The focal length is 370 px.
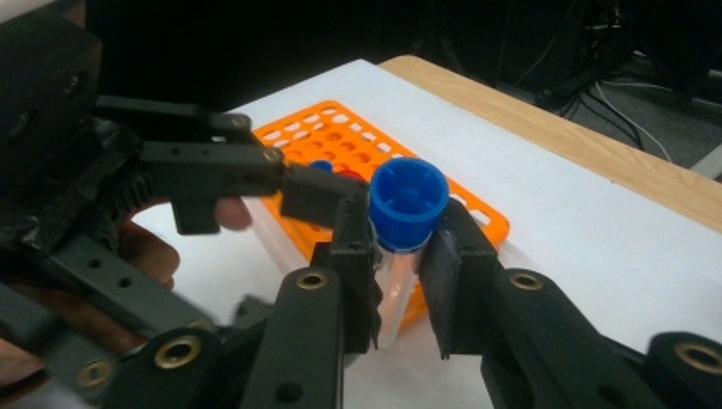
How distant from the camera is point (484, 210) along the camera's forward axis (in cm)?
26.7

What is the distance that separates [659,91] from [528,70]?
2.171 feet

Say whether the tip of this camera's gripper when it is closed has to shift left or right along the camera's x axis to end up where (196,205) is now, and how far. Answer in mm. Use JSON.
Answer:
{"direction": "left", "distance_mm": 73}

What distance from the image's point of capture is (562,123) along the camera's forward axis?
45.3 cm

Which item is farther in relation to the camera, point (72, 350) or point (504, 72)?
point (504, 72)

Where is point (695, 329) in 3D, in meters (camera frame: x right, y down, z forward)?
(0.220, 0.083, 0.242)

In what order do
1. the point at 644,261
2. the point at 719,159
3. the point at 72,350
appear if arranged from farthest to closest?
the point at 719,159
the point at 644,261
the point at 72,350

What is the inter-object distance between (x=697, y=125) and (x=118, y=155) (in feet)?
6.23

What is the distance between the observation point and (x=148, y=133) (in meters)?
0.15

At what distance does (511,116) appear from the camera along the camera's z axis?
47.3cm

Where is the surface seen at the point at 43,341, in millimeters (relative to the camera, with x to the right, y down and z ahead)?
(-75, 33, 87)

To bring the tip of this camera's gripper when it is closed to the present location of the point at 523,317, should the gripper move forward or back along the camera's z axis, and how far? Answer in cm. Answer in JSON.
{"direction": "back", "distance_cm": 5.4}

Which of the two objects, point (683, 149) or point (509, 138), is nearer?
point (509, 138)

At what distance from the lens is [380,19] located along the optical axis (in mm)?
1382

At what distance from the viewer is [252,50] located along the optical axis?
40.16 inches

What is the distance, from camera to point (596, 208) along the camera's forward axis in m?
0.32

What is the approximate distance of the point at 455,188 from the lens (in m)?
0.29

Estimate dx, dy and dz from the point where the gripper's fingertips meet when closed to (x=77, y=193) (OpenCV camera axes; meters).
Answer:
(-0.096, -0.010, 0.001)

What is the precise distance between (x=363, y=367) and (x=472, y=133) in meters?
0.29

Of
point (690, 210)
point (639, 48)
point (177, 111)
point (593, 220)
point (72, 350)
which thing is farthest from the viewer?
point (639, 48)

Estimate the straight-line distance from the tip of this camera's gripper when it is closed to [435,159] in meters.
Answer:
0.29

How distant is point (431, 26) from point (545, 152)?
4.230ft

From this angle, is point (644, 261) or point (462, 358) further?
point (644, 261)

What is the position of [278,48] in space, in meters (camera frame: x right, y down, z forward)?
(-0.242, -0.458, 1.088)

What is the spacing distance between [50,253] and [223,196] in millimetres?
57

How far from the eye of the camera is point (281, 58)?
111.1 centimetres

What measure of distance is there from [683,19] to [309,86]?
159.1cm
